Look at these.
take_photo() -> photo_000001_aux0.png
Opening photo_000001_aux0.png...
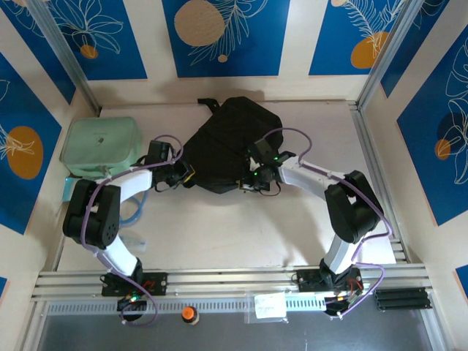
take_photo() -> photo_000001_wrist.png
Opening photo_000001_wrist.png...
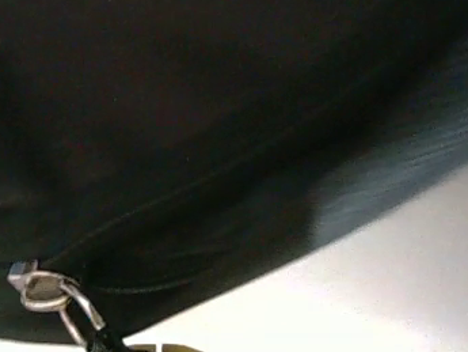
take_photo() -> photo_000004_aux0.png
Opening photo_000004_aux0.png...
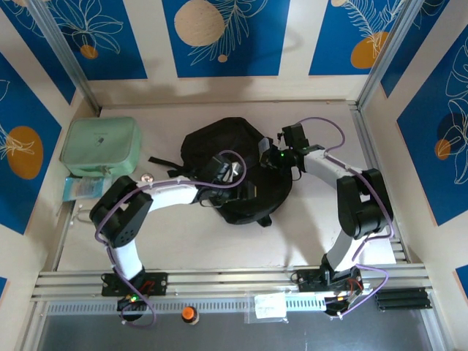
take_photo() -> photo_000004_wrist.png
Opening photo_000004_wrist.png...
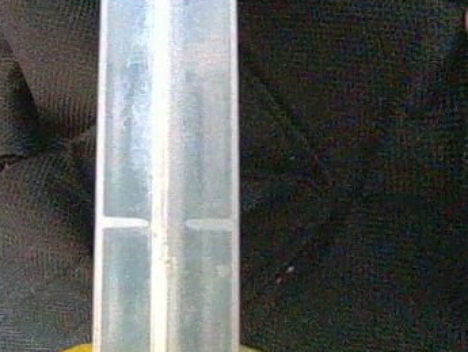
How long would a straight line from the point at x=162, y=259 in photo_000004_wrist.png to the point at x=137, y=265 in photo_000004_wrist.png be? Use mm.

3 millimeters

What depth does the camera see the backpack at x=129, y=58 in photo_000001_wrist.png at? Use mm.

132 millimeters

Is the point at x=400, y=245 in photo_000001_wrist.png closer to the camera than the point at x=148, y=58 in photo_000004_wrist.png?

No

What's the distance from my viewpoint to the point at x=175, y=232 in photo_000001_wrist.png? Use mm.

138 millimeters

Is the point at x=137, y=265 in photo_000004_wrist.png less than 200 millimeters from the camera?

Yes

